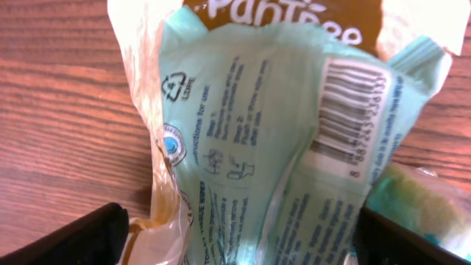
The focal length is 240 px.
Which way should the camera pan to bring the barcode to the centre of the view, left or right?
Answer: right
Swinging the camera to the right, is the barcode lost from view earlier or later than the middle of the current shot?
Answer: later
